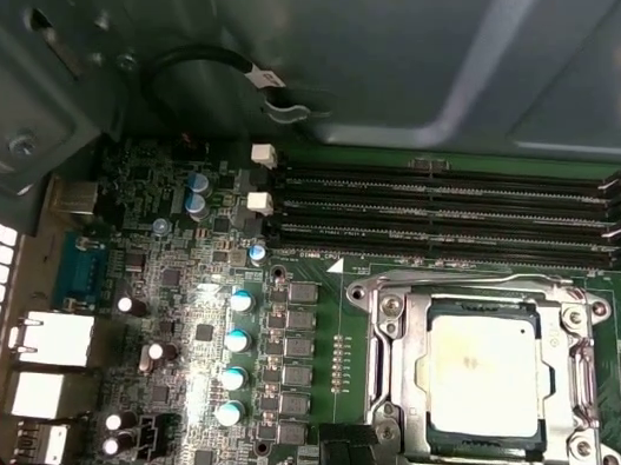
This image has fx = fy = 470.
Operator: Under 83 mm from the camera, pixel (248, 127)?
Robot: no
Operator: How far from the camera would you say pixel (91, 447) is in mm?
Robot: about 169 mm
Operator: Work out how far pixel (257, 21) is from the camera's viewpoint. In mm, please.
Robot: about 141 mm
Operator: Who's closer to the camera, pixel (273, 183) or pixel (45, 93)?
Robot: pixel (45, 93)
